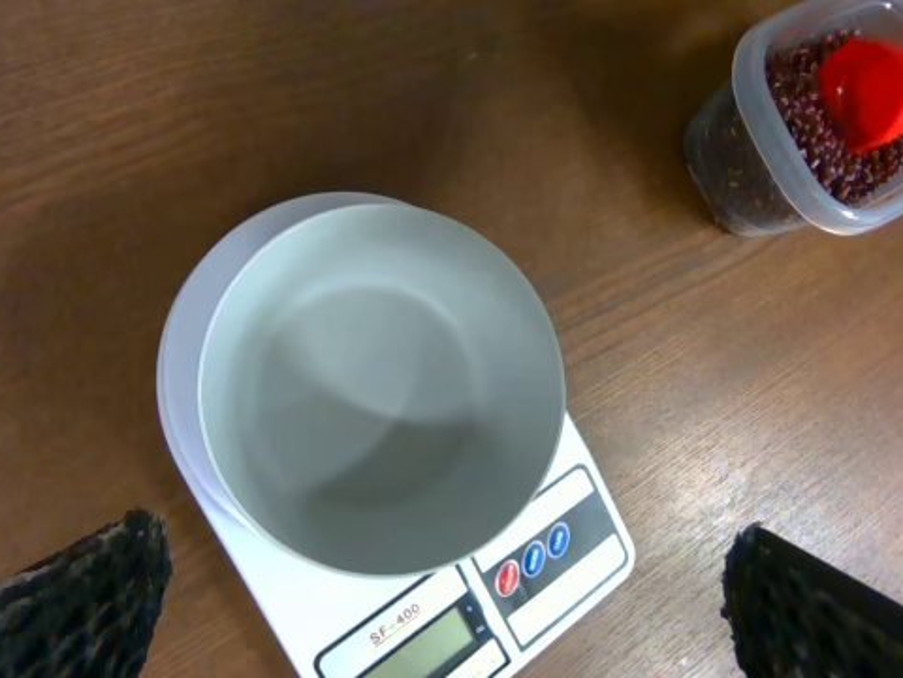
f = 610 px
Query: In the camera view, which horizontal direction from the red button seen at [508, 571] is the gripper in?
Result: left
Query: Looking at this image, would you say the scale seen at [463, 622] sits within 20 inches of the gripper's fingertips in a direct line?
Result: yes
Query: In the camera frame, which vertical direction should the end effector take to move toward the red button seen at [508, 571]: up or down?
Result: down
Query: Does moving the gripper forward 6 inches result in the fingertips passing the red button seen at [508, 571]?
Result: yes
